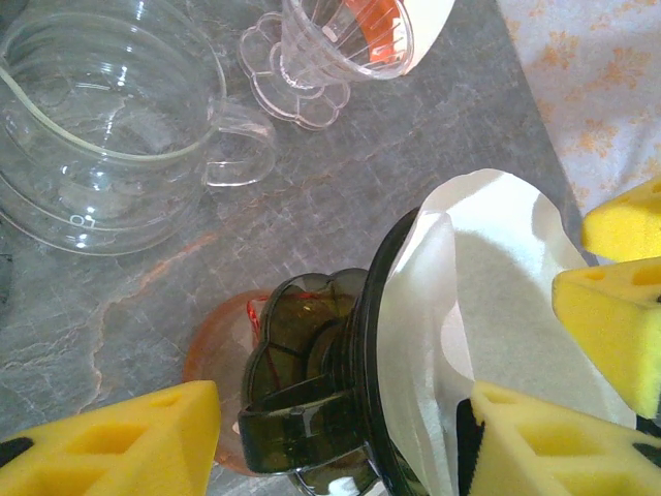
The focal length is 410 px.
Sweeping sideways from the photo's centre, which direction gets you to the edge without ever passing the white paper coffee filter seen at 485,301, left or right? left
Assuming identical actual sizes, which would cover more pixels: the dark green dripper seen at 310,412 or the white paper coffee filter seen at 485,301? the dark green dripper
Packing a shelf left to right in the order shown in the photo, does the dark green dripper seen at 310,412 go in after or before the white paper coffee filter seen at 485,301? before
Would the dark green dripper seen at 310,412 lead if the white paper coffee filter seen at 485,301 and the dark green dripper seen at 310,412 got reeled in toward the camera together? yes
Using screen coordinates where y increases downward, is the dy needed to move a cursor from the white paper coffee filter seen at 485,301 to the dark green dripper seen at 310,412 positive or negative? positive
